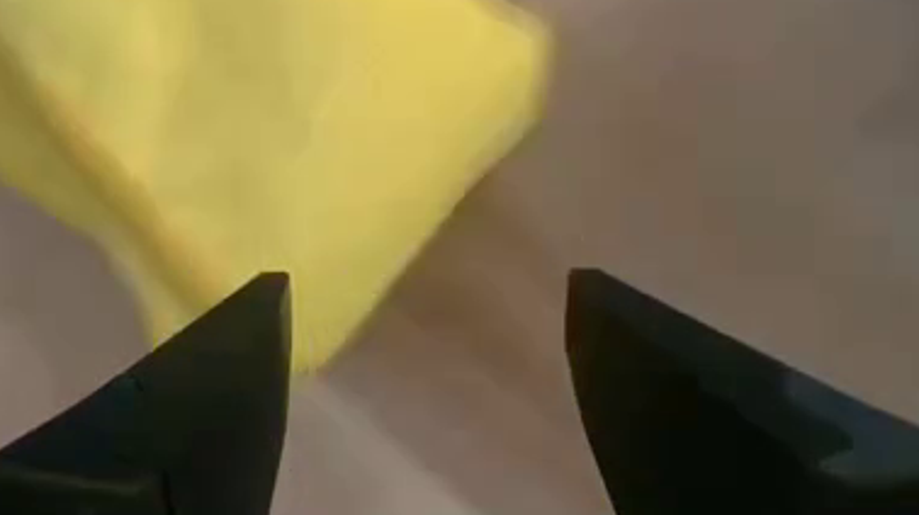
If I'm looking through this camera, how far away is the yellow cloth located at [166, 30] in cm?

Roughly 17.5 cm from the viewpoint.

left/right + up/down from the gripper's centerline to the yellow cloth located at [166, 30]
(in cm)

Slide 5.3 cm to the left and 2.4 cm up.

